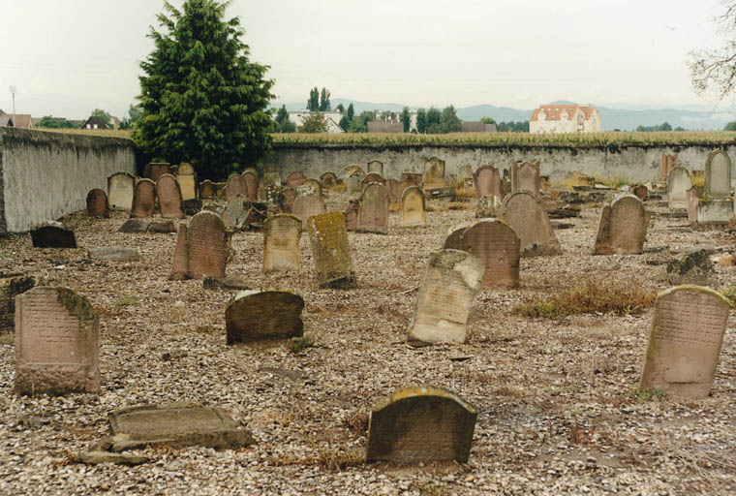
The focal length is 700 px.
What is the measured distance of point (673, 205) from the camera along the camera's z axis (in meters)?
21.0

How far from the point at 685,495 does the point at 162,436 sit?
141 inches

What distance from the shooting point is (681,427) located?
17.8ft

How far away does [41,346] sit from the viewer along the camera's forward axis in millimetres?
5996

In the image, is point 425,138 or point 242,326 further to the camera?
point 425,138

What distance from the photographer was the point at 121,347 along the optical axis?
24.8 ft

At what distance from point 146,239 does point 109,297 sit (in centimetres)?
580

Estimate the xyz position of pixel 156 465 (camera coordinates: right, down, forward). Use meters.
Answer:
(-1.45, 1.49, 4.77)

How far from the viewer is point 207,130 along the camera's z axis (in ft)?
90.6

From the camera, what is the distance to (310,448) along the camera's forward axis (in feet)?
16.9

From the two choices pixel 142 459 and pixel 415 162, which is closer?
pixel 142 459

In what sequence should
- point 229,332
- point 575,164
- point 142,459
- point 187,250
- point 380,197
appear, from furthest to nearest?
point 575,164 → point 380,197 → point 187,250 → point 229,332 → point 142,459

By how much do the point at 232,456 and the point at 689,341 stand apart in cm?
393

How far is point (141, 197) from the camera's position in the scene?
19203 mm

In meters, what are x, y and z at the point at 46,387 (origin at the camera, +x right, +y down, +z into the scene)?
(-2.77, 1.21, 6.01)

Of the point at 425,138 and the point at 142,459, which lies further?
the point at 425,138

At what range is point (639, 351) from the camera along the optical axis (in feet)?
24.0

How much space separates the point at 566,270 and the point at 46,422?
8.71 m

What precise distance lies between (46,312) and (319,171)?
27.3 meters

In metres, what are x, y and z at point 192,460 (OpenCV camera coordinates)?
(-1.23, 1.48, 4.85)

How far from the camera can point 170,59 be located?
27.7 metres

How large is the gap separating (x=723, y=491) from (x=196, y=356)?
4.96 m

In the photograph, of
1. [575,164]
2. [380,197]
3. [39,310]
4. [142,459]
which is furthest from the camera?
[575,164]
